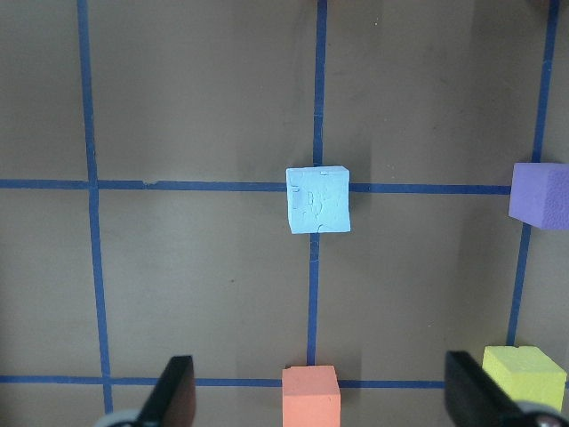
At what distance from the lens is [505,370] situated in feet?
1.436

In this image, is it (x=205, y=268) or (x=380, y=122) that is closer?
(x=380, y=122)

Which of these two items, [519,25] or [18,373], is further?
[18,373]

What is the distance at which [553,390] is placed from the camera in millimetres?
423

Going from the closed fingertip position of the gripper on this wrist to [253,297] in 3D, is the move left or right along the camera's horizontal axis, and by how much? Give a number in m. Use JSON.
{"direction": "left", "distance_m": 0.049}

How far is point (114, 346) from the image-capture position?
48.8 centimetres

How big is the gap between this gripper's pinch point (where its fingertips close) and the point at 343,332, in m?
0.339

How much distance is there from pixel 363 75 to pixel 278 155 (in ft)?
0.394

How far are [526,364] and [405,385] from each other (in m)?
0.135

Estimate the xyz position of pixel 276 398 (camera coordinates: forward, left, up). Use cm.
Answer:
(50.1, 1.1, -22.4)

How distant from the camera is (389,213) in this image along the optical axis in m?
0.457

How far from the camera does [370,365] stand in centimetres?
49.3

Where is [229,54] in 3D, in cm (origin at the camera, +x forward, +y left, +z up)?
(42.4, 5.8, 16.3)

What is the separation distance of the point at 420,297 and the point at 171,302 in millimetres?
288

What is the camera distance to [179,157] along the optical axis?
0.444 metres

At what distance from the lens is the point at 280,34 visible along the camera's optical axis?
42.0cm

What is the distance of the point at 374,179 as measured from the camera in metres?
0.450

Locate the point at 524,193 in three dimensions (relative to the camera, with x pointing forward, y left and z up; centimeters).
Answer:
(42.6, -24.5, 2.1)

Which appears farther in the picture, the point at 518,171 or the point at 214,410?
the point at 214,410

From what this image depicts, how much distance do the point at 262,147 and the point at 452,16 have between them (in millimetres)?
234

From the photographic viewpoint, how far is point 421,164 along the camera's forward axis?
1.465ft

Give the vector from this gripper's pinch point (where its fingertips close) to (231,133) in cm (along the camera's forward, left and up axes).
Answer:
(28.0, 7.0, 14.2)

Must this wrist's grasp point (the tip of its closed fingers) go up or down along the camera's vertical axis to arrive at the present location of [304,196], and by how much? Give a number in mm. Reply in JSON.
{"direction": "up", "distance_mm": 74}

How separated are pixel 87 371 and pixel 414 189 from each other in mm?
438

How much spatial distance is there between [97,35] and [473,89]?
39.1 centimetres
